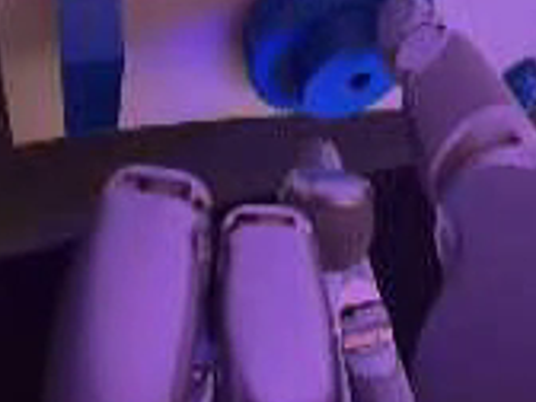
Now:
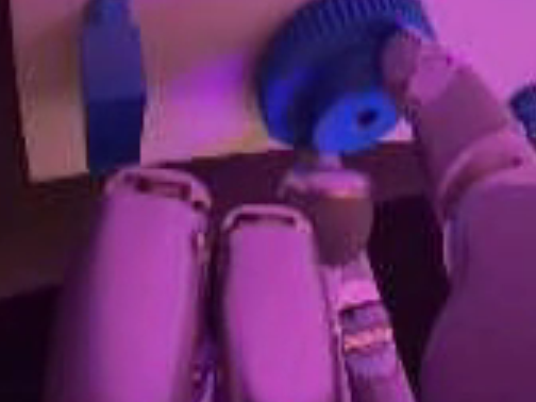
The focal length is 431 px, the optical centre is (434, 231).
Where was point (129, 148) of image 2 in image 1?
[108, 111]
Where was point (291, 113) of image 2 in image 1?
[281, 73]
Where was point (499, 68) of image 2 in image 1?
[494, 39]
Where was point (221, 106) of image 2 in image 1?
[207, 67]
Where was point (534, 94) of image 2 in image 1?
[530, 68]
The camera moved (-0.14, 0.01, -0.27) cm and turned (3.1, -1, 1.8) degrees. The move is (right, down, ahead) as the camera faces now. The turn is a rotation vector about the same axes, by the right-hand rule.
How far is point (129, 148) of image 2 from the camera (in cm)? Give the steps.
Same point in image 1: (108, 111)
Lens distortion: too large to triangulate
Depth by eye: about 7.7 cm
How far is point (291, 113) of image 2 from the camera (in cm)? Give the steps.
Same point in image 1: (281, 73)
Lens distortion: too large to triangulate
Depth by eye: about 12.6 cm
